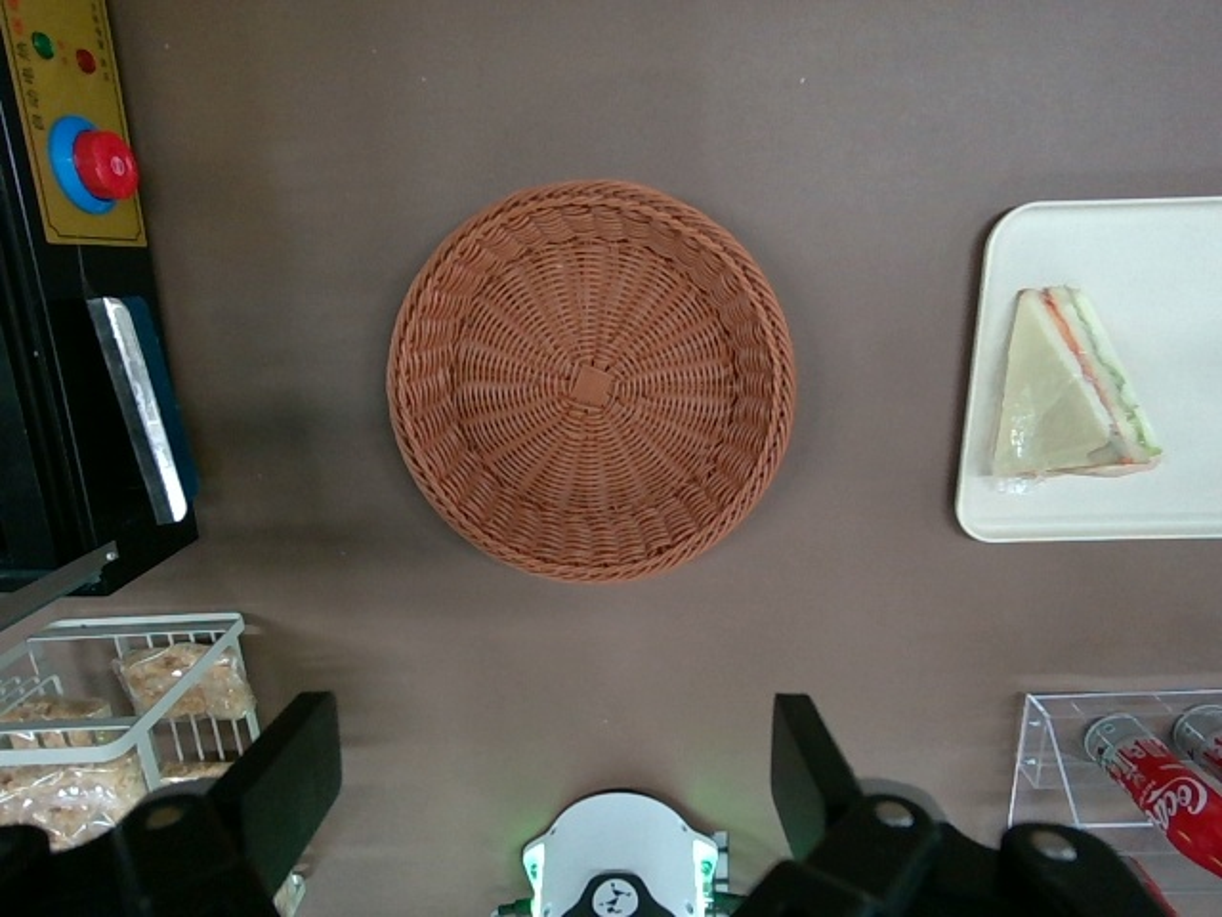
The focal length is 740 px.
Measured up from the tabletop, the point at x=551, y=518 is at 2.1 cm.
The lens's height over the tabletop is 57.8 cm.
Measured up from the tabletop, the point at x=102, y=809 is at 17.3 cm.
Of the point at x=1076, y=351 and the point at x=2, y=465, the point at x=2, y=465 is higher.
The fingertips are 43.9 cm off the tabletop.
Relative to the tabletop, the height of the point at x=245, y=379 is 0.0 cm.
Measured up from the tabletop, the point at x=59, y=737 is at 15.4 cm.
